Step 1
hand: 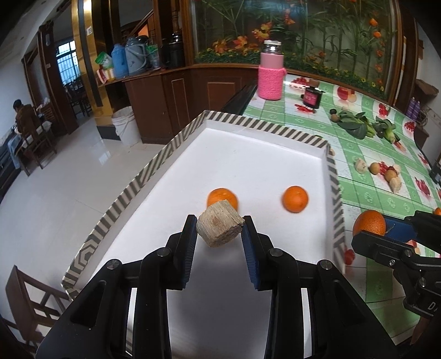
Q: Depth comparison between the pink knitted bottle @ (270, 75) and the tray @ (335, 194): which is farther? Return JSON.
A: {"answer": "pink knitted bottle"}
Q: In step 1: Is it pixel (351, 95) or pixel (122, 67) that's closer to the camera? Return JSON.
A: {"answer": "pixel (351, 95)"}
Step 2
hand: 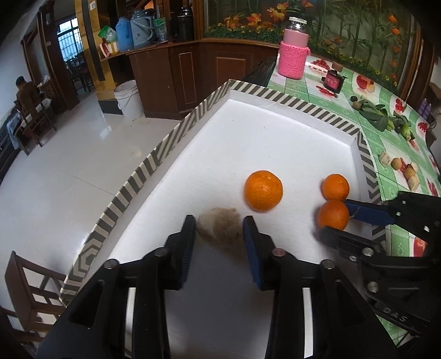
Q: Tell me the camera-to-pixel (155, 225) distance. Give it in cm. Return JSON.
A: {"answer_cm": 13.4}
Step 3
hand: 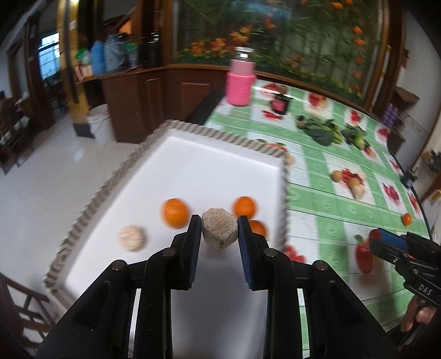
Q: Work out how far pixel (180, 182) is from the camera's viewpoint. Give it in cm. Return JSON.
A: {"answer_cm": 24.5}
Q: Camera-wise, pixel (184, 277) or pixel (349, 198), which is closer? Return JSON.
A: {"answer": "pixel (184, 277)"}
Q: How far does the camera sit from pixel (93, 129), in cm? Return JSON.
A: {"answer_cm": 138.9}
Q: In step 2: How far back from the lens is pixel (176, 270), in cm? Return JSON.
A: {"answer_cm": 7.1}
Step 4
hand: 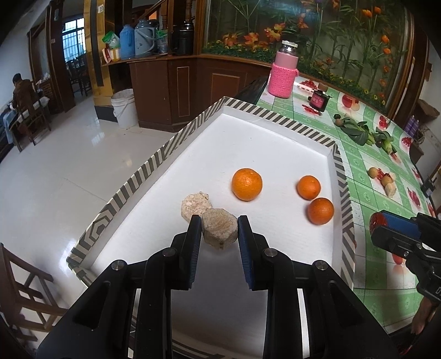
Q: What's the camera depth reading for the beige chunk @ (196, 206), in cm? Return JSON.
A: {"answer_cm": 15.2}
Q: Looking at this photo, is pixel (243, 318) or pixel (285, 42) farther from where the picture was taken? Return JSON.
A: {"answer": "pixel (285, 42)"}
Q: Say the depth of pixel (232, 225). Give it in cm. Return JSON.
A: {"answer_cm": 11.0}
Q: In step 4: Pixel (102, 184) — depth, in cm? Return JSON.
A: {"answer_cm": 110.4}
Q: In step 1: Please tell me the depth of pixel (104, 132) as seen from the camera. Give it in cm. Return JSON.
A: {"answer_cm": 178.5}
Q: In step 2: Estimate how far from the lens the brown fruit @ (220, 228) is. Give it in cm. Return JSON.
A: {"answer_cm": 10.6}
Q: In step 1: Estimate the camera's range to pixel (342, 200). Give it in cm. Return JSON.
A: {"answer_cm": 20.1}
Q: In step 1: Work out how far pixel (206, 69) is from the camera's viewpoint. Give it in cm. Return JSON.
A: {"answer_cm": 115.3}
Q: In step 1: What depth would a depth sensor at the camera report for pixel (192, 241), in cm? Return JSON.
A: {"answer_cm": 10.0}
